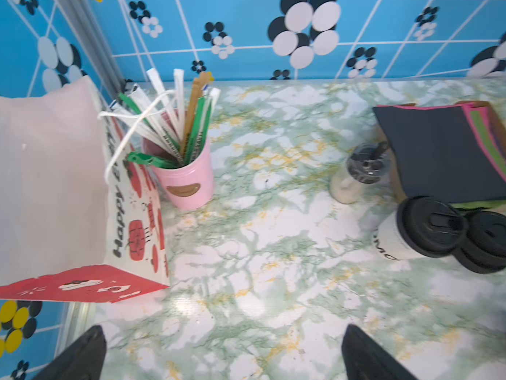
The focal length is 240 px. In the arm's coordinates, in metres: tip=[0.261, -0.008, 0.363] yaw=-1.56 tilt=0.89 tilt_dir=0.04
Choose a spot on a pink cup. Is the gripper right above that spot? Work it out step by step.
Pink cup: at (189, 182)
Where the gripper would land: (227, 319)
Offset right in the picture: about -0.058 m
Offset up in the picture: about 0.191 m
Picture right, in the arm's axes = (cos(yaw), sin(yaw)) = (cos(-1.56), sin(-1.56)) = (0.011, -1.000)
Picture up, in the arm's axes = (-sin(yaw), cos(yaw)) = (1.000, 0.011)
Move = offset right * picture right + offset up * picture up = -0.058 * (0.011, -1.000) + 0.191 * (1.000, 0.011) = (0.190, 0.060) m
Target = tip + move = (0.261, -0.008) + (0.190, 0.060) = (0.451, 0.052) m
Length of the move = sqrt(0.190^2 + 0.060^2) = 0.199 m
Lined up (within 0.02 m)? 0.199 >= 0.02, so no
